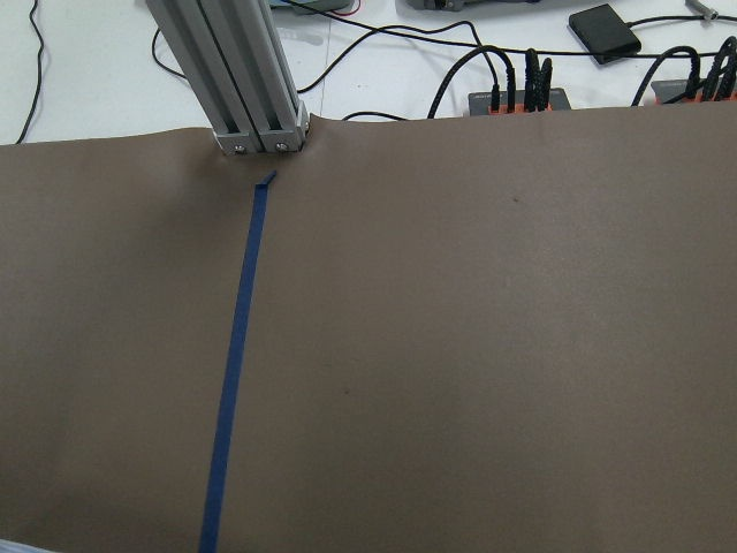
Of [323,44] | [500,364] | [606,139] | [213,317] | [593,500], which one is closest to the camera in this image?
[593,500]

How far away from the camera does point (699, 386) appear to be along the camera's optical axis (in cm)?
30.0

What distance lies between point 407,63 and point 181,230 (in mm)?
334

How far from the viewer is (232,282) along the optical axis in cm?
36.9

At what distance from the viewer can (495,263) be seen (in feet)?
1.15

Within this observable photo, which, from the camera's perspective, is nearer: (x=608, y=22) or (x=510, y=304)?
(x=510, y=304)

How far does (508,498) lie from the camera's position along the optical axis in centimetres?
28.6

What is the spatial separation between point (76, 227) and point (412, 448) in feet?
0.99

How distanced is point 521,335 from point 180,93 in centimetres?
49.3

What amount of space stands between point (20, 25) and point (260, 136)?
0.56 metres

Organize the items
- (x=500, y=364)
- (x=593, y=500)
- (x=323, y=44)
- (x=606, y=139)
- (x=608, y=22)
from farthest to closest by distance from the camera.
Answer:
(x=323, y=44), (x=608, y=22), (x=606, y=139), (x=500, y=364), (x=593, y=500)

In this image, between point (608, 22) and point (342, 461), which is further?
point (608, 22)

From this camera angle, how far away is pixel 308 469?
30.6cm

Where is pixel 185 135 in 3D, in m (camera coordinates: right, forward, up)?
(-0.149, 0.432, 0.113)

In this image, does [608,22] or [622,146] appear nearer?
[622,146]

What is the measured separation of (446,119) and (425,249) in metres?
0.12

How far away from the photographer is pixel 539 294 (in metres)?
0.34

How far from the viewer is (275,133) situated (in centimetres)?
39.1

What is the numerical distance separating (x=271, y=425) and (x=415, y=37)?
1.556 ft

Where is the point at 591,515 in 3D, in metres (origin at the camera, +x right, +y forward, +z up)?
(0.115, 0.277, -0.126)

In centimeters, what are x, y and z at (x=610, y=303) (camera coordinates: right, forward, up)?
(14.9, 32.9, -1.8)

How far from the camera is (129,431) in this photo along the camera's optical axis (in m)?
0.33

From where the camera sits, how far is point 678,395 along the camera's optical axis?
0.30 m
